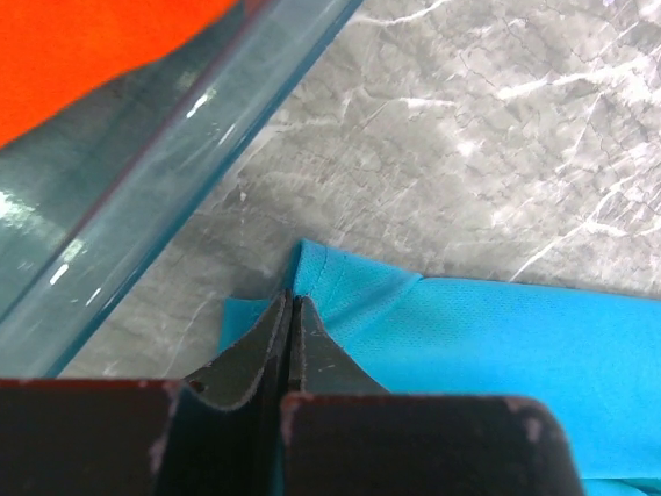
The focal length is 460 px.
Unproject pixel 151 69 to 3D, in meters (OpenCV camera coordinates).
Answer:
(-0.058, -0.058, 0.144)

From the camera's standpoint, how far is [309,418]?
0.032 metres

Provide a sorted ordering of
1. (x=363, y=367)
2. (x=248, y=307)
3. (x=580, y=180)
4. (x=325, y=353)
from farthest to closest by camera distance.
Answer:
(x=580, y=180)
(x=363, y=367)
(x=248, y=307)
(x=325, y=353)

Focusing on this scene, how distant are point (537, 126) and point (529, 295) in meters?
0.079

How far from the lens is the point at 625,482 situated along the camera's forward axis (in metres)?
0.281

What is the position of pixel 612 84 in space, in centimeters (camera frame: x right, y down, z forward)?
(12.9, -7.5, 21.1)

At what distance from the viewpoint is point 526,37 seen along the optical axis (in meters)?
0.189

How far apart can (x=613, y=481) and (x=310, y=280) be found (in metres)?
0.239

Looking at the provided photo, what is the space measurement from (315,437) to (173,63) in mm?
144

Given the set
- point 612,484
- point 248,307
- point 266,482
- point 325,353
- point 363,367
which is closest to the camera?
point 266,482

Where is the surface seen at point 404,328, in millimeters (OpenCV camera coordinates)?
(32, 35, 199)

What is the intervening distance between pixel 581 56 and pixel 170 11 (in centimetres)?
18.7

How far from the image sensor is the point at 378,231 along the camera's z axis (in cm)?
18.7

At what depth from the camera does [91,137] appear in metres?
0.142

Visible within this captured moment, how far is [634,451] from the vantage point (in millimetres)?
269

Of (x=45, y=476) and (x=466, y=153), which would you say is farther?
(x=466, y=153)

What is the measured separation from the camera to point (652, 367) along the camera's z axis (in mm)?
261

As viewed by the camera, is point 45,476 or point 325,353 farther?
point 325,353

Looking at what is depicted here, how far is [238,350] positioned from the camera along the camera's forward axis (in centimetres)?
9.5

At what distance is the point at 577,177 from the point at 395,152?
98 millimetres

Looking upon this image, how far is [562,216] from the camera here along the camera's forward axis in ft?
0.722

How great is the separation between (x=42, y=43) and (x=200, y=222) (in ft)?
0.269

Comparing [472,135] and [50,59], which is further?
[472,135]
